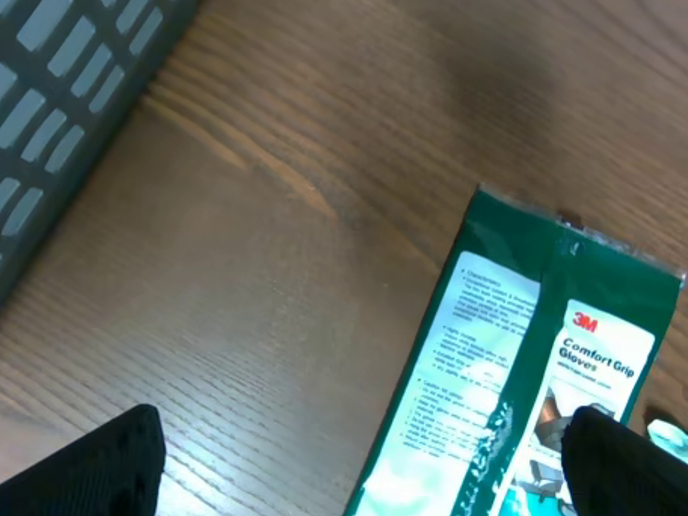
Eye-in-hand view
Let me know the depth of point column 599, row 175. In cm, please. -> I'd estimate 31.0 cm.
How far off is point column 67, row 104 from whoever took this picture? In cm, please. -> Roughly 22.1 cm from the viewpoint.
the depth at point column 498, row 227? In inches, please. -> Roughly 11.7 in.
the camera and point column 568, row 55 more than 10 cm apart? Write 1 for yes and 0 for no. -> 1
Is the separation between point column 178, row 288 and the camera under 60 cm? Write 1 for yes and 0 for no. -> 1
